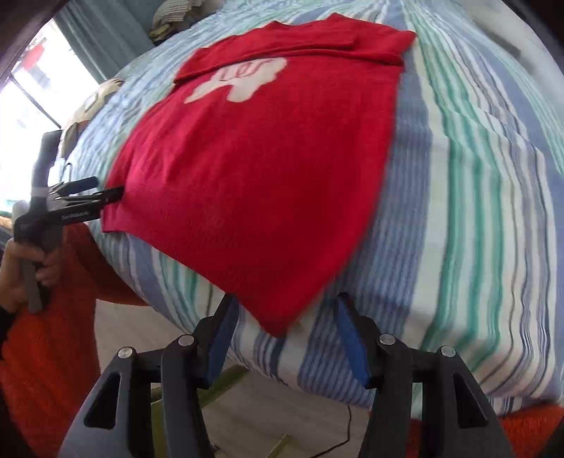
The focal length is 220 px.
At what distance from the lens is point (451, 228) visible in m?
0.100

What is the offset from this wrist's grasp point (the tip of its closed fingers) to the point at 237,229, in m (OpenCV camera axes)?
(-0.031, -0.045, 0.004)

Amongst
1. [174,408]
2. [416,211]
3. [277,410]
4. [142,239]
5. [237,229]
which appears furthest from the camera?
[277,410]

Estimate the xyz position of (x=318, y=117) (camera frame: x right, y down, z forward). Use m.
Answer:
(0.025, -0.093, 0.142)

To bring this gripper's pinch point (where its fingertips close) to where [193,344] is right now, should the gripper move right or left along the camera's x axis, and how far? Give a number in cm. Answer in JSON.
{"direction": "left", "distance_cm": 3.6}

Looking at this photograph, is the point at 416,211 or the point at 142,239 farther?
the point at 142,239

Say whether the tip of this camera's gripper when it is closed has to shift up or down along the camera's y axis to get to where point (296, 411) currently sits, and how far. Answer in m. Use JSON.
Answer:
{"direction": "down", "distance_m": 0.581}

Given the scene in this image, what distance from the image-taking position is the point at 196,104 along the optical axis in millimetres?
193

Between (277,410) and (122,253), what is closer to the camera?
(122,253)

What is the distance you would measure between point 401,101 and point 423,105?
0.021m

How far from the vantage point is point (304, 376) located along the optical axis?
4.73 inches

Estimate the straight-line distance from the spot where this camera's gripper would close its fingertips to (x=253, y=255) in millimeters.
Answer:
35

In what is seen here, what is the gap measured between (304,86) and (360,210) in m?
0.132

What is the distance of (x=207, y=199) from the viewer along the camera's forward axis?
14.3 cm

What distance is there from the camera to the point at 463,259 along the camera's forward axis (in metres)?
0.094

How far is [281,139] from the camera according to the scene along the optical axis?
0.466 ft

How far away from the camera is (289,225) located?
0.414ft

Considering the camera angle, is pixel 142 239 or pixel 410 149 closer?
pixel 410 149

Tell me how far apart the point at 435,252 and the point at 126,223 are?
268 mm

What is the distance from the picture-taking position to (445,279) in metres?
0.095

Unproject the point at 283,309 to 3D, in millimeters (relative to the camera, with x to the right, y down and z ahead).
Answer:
(-1, 38, 121)

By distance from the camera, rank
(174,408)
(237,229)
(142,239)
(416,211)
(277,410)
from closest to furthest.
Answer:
(174,408) < (416,211) < (237,229) < (142,239) < (277,410)

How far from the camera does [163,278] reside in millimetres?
168

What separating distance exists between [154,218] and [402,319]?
199mm

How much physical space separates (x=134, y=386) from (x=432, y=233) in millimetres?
156

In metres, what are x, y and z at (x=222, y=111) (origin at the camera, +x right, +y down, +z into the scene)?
(-0.058, -0.122, 0.170)

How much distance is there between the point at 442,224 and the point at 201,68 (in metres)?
0.390
